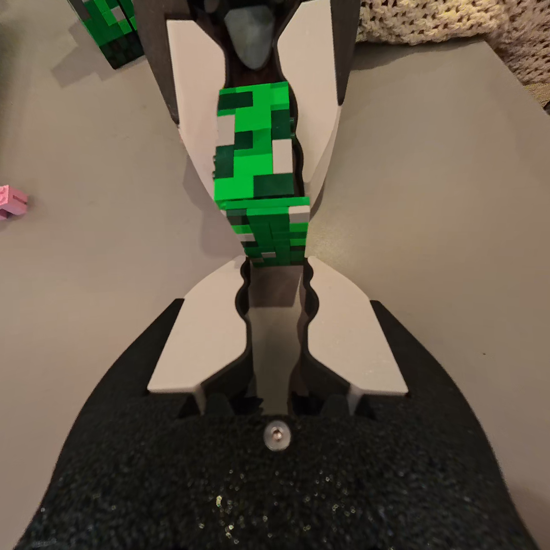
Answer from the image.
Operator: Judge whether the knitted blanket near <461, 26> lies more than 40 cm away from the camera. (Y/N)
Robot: N.
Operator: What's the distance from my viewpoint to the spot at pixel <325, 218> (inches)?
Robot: About 6.1 in.
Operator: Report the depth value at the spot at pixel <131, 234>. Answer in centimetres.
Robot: It's roughly 16.4 cm from the lens.
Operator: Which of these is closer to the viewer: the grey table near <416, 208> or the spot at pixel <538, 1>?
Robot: Should be the grey table near <416, 208>.
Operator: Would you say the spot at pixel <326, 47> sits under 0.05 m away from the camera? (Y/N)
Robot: N.
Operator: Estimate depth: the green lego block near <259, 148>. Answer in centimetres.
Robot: Roughly 9.6 cm.
